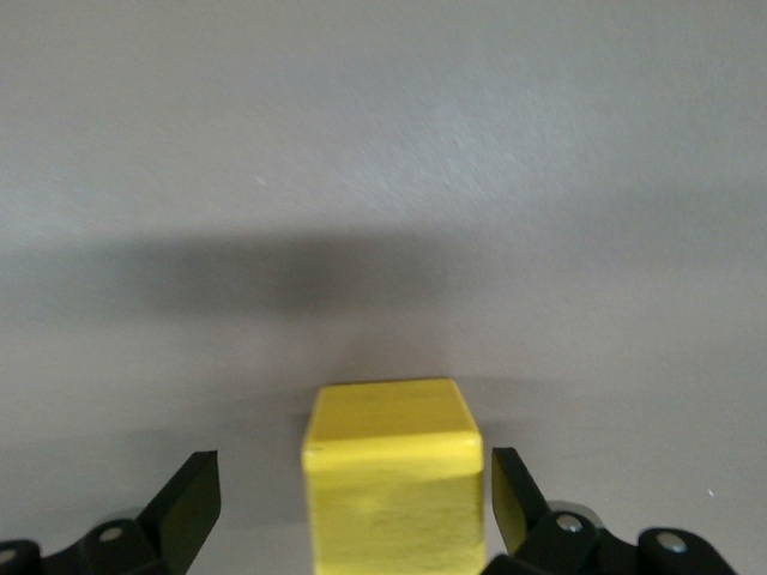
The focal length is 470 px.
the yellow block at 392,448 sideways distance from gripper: 0.5 inches to the right
